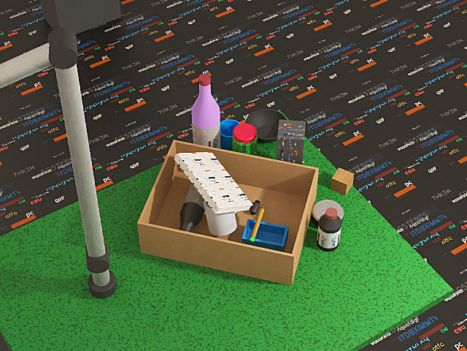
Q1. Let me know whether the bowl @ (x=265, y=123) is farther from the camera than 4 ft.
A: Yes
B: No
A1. A

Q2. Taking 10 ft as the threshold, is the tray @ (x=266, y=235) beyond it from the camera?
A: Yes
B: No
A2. B

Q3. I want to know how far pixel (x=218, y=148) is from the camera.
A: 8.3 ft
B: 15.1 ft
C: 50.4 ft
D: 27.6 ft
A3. A

